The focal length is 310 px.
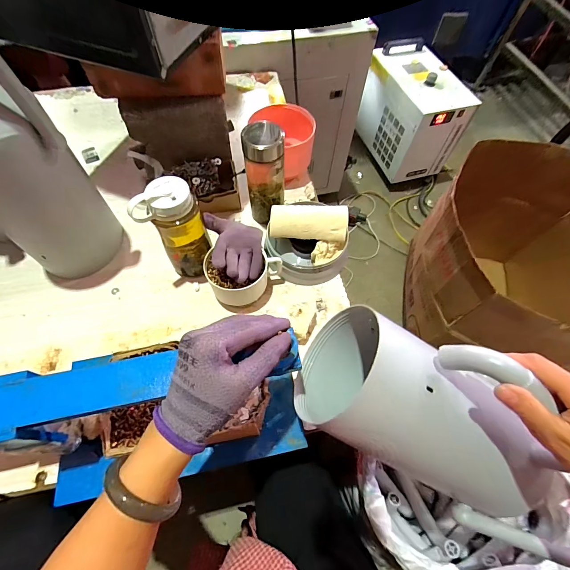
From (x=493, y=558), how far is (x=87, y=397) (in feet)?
2.32

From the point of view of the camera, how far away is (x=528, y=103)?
203.5cm

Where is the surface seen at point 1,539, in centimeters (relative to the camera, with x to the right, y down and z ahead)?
(-35.9, 32.2, 39.0)

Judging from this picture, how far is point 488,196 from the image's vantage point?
1.38 m

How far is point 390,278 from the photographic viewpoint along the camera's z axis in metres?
1.38

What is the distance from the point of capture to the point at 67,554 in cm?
24.3

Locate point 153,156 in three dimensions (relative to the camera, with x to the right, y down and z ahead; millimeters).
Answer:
(-276, -271, 649)

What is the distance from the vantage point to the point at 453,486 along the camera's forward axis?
0.38 metres

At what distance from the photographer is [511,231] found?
135.6 centimetres

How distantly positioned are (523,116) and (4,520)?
3001 millimetres

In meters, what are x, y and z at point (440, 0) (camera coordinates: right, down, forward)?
(0.876, -1.604, 1.739)

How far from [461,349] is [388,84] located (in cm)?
154.9

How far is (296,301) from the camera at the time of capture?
0.58 m

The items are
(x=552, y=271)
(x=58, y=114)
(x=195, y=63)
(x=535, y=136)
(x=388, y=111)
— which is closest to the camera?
(x=195, y=63)

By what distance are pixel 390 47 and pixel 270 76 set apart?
901 mm

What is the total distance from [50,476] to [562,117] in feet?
8.99

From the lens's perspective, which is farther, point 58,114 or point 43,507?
point 58,114

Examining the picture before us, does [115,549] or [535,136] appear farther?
[535,136]

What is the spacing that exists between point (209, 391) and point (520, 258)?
5.146ft

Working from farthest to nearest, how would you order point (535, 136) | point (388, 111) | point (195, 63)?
point (535, 136), point (388, 111), point (195, 63)

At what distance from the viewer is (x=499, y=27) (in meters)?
1.89

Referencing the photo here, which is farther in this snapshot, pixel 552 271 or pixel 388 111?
pixel 388 111

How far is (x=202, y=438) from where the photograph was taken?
10.19 inches
